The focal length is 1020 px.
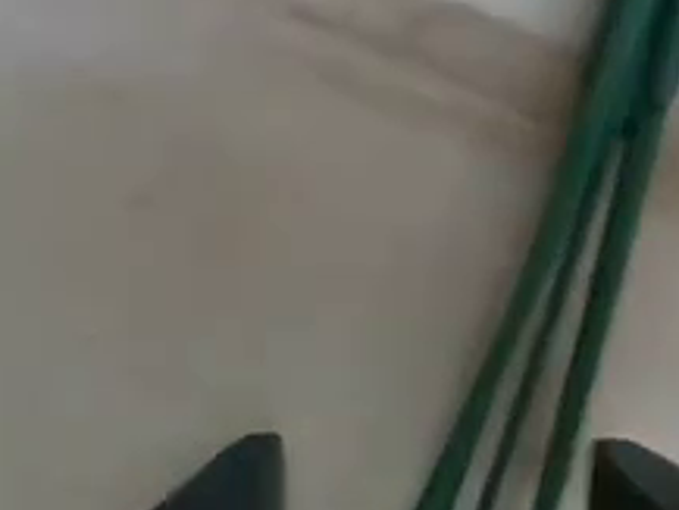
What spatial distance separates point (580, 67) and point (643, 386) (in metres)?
0.04

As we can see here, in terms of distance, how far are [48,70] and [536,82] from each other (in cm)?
4.6

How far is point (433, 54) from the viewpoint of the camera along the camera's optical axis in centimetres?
9.7

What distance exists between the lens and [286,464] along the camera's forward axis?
0.11m

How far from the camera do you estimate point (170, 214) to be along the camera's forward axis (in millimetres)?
98

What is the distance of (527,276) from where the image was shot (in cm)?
10.1

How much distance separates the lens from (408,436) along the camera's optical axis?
10.5 centimetres

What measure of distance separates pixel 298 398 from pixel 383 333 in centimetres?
1.1

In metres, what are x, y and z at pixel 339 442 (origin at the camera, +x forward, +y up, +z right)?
(0.106, -0.020, 0.000)

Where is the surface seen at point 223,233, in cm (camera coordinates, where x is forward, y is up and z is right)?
(9.9, 0.2, -1.1)

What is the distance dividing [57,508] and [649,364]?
0.06m

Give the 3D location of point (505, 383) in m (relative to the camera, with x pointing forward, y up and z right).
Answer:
(0.103, -0.013, 0.017)

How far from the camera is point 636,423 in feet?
0.35

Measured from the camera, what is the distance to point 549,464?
0.11 metres

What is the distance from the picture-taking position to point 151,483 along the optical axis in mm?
105

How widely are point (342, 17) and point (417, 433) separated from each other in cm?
4.2

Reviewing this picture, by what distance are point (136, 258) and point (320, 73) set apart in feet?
0.08

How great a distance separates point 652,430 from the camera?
0.11m
